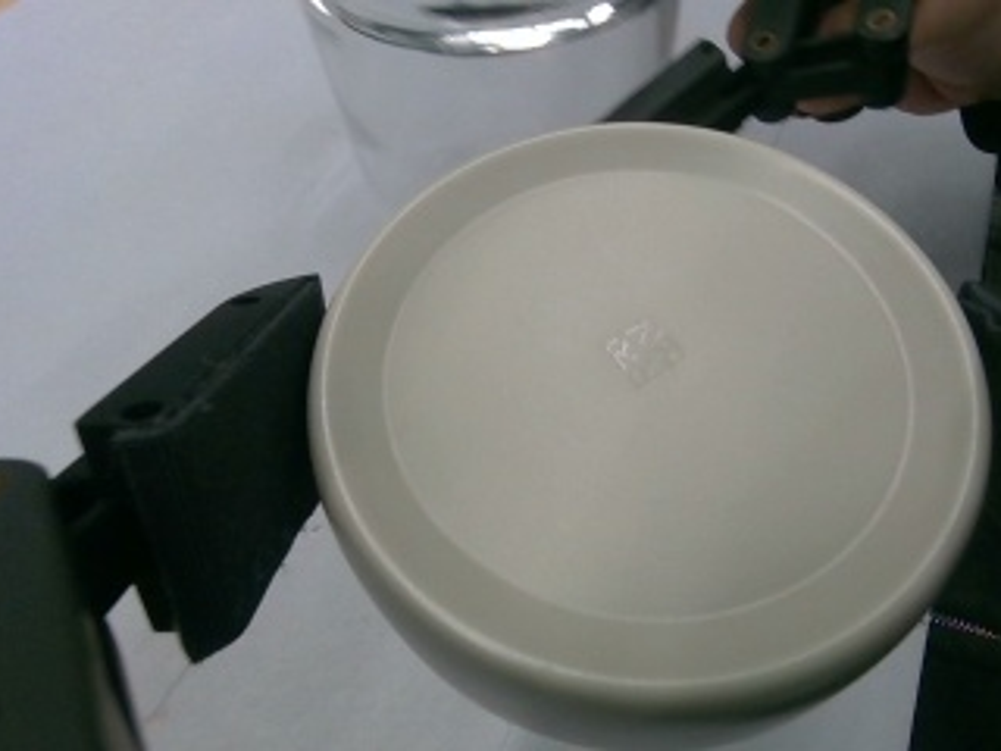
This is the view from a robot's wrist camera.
1. Is the breadth of the lid located at (652,424) smaller than 20 centimeters? Reply YES or NO.
YES.
2. Depth reading at the lid located at (652,424)? No need to be exact.
Around 8 centimeters.
